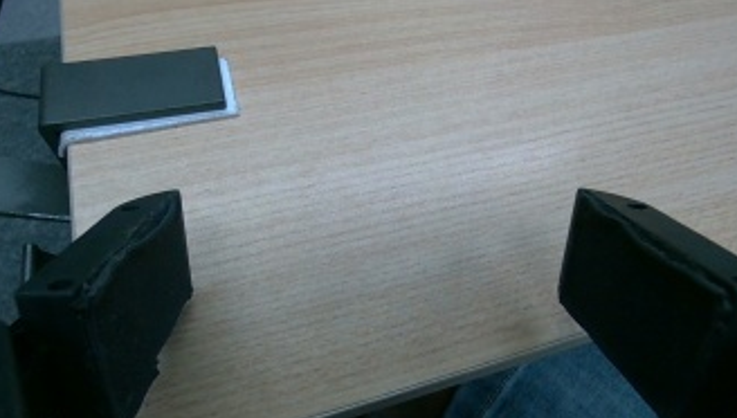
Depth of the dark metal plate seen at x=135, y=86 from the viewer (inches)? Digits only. 4.9
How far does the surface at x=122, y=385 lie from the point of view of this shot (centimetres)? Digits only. 6.7
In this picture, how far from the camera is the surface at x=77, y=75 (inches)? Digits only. 4.8
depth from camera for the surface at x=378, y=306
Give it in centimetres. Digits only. 10.6
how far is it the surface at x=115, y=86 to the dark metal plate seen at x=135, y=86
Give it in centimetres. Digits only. 0.5
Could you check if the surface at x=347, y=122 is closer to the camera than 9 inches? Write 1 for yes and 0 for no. 1
